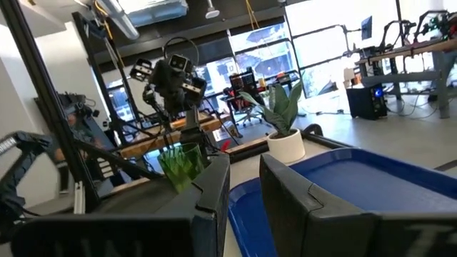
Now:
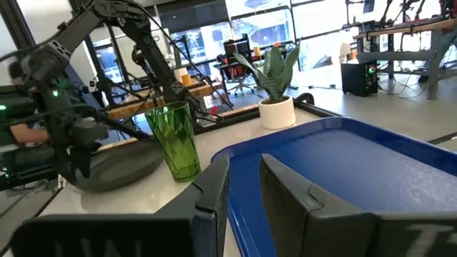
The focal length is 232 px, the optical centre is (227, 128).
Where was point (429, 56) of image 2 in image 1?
[434, 75]
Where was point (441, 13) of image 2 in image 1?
[439, 34]
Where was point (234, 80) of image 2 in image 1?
[241, 111]
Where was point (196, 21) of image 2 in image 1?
[201, 58]
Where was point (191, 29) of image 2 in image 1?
[198, 66]
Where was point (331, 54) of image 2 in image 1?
[336, 80]
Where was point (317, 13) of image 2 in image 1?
[317, 43]
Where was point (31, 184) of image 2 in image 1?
hidden
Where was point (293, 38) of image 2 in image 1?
[296, 68]
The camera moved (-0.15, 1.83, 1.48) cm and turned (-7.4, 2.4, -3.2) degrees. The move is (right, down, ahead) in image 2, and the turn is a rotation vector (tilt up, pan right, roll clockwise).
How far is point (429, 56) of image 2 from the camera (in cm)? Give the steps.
Same point in image 1: (434, 75)
Lens distortion: small
Corrected for the turn = (434, 75) rotated by (7.4, -2.4, 3.2) degrees = (427, 57)
Shift in x = 427 - 429 = -2 px, too small to triangulate
Depth ≈ 273.2 cm
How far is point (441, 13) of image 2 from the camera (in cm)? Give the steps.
Same point in image 1: (439, 34)
Lens distortion: small
Corrected for the turn = (439, 34) rotated by (7.4, -2.4, 3.2) degrees = (439, 14)
Shift in x = 439 - 441 = -2 px, too small to triangulate
Depth ≈ 269.8 cm
